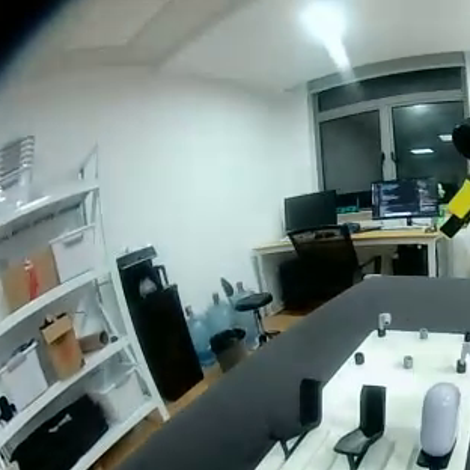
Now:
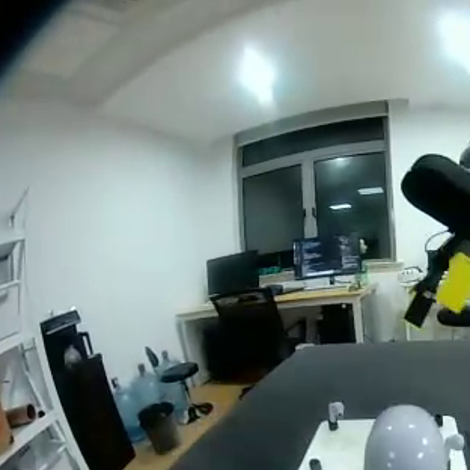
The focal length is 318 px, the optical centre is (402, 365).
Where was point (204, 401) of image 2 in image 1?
[275, 329]
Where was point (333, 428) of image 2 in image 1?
[381, 335]
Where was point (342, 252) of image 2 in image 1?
[420, 195]
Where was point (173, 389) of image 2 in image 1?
[246, 317]
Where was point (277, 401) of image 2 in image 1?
[339, 315]
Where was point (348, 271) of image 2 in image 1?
[426, 214]
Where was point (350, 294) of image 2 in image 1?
[425, 236]
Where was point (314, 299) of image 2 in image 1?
[389, 238]
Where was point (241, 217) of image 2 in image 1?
[319, 159]
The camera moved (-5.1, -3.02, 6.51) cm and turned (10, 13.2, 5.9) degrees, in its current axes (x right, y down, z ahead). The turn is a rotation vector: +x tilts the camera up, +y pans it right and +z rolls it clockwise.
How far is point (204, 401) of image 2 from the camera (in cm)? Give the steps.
Match in image 1: (275, 329)
Lens distortion: too large to triangulate
Depth by eye ~ 219.1 cm
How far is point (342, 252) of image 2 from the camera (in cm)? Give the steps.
Match in image 1: (420, 195)
Lens distortion: too large to triangulate
Depth by eye ~ 236.9 cm
